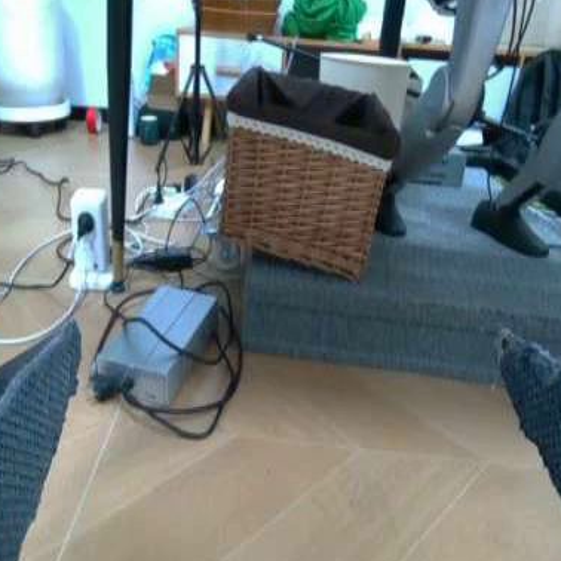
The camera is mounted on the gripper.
[INFO] longest side of the woven wicker basket (cm): 28.0
[INFO] viewer distance to the woven wicker basket (cm): 88.9
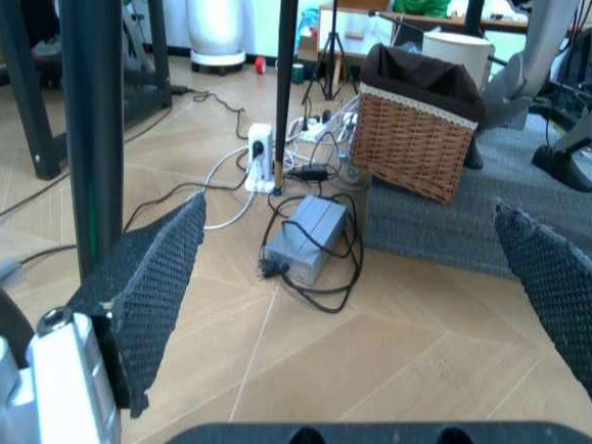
[INFO] viewer distance to the woven wicker basket (cm): 86.6
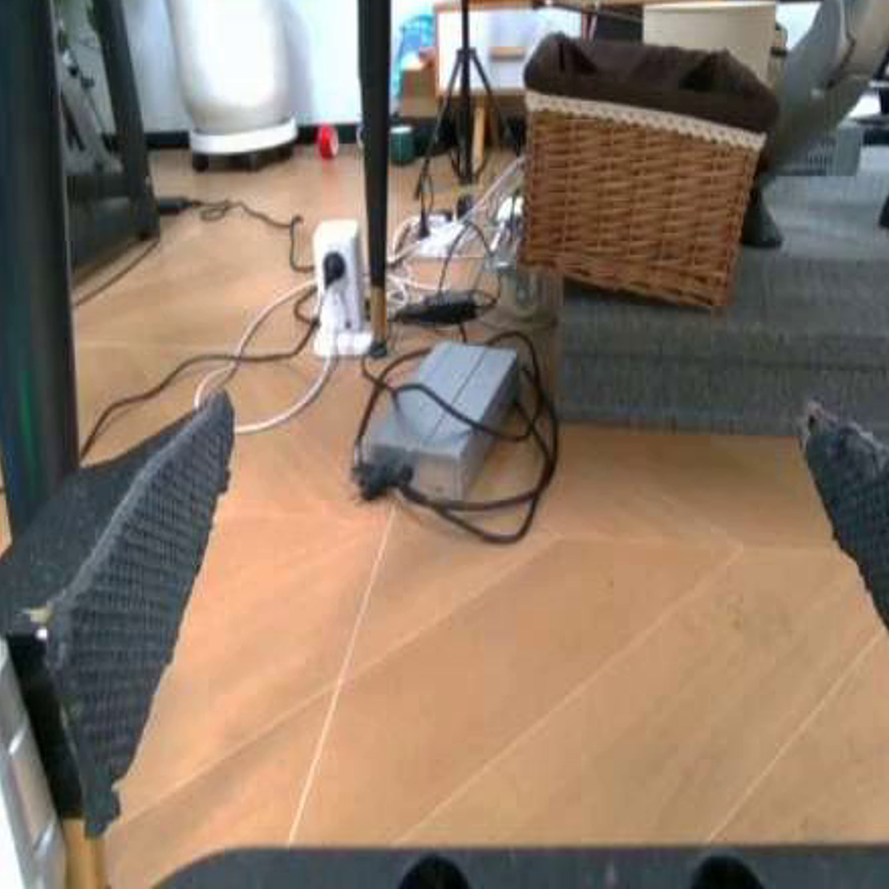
[INFO] viewer distance to the power strip at pixel <422, 438> (cm): 81.8
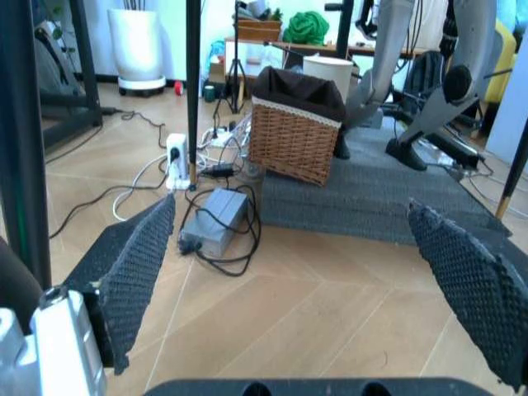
[INFO] viewer distance to the power strip at pixel <226, 204> (cm): 95.4
